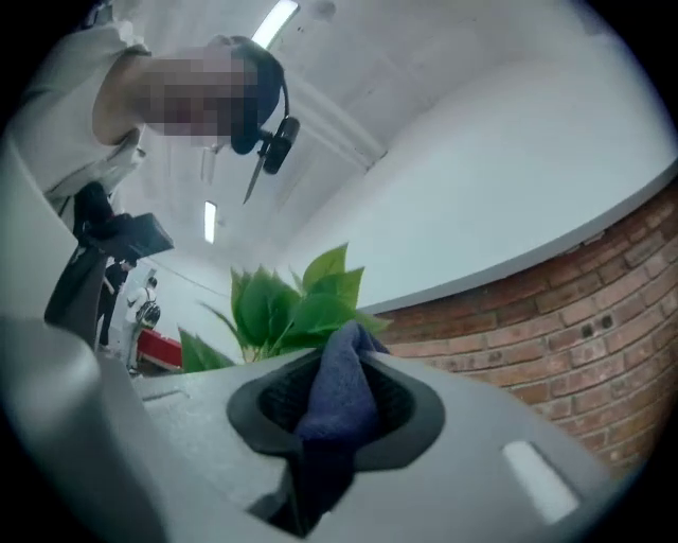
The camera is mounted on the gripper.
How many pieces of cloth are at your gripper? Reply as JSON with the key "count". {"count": 1}
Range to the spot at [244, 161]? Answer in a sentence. From where the picture was taken, the spot at [244, 161] is about 4.9 feet away.
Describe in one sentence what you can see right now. A dark-blue cloth sits bunched up in a black part of the gripper, with green leaves behind it, a brick wall to the right, a person in a dark cap leaning in at the upper left, and more people in the background.
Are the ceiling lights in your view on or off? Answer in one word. On
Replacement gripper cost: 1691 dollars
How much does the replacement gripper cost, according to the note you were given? The replacement gripper costs 1691 dollars.
